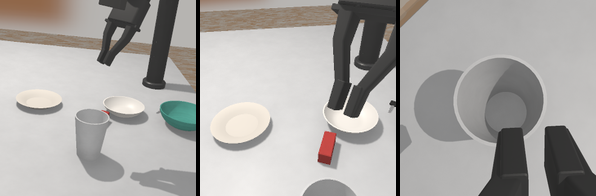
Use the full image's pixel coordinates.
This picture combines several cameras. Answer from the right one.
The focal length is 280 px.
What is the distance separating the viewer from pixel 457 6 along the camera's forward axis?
1.210 feet

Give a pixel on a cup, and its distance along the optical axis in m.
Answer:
(499,98), 0.341 m

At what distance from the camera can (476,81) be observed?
275 mm

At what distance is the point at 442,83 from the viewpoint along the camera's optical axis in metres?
0.354

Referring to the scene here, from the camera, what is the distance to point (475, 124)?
275 mm

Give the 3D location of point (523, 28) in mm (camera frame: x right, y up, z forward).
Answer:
(33, 88, 357)

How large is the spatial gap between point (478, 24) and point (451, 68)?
67 millimetres

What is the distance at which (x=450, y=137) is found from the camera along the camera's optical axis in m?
0.342

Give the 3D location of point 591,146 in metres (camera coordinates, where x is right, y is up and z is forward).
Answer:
(0.110, -0.057, 0.328)

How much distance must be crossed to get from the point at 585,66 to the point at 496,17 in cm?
12.8

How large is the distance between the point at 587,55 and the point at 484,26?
135 mm

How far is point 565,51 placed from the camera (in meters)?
0.349

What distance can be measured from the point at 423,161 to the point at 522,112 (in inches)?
5.17

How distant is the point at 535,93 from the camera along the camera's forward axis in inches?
10.52

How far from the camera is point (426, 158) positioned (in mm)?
340
